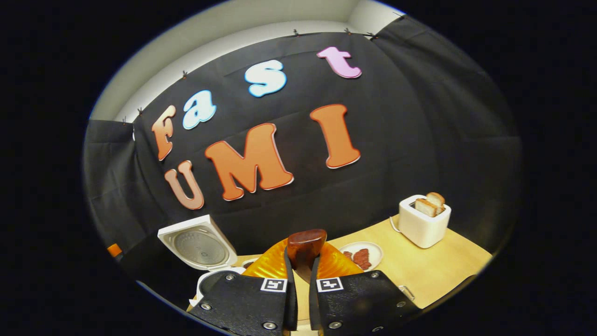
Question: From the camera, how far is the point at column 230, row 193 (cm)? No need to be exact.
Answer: 65 centimeters.

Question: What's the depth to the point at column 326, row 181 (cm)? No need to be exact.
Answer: 64 centimeters.

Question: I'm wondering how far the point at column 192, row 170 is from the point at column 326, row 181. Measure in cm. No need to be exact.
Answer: 67 centimeters.

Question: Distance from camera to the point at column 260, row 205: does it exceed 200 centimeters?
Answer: No.

